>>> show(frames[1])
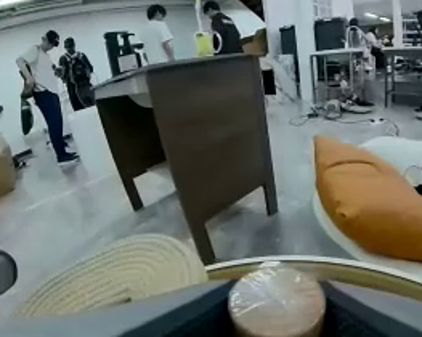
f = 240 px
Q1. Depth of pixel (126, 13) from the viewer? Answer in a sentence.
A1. It's 495.5 cm away.

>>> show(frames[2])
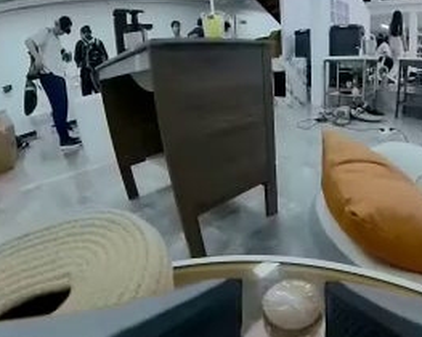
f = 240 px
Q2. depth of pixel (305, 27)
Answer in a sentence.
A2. It's about 377.2 cm away.

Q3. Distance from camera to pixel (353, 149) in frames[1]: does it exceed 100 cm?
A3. No.

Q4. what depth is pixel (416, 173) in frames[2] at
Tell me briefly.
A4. Depth: 65.7 cm.

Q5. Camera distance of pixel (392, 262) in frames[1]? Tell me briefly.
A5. Around 34.4 cm.

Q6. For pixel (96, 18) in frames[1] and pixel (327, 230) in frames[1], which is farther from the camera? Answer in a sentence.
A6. It would be pixel (96, 18) in frames[1].

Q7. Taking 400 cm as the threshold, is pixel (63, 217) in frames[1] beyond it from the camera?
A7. No.

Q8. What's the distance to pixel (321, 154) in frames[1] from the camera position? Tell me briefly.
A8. About 64.3 cm from the camera.

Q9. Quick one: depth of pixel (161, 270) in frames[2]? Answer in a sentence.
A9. It's about 16.1 cm away.

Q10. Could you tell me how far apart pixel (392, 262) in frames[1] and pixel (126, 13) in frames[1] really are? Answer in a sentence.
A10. It's about 627.3 cm.

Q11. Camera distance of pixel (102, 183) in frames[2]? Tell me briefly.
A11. Roughly 178.7 cm from the viewpoint.

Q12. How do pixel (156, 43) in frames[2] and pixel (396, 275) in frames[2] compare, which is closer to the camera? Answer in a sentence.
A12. Pixel (396, 275) in frames[2] is closer to the camera.

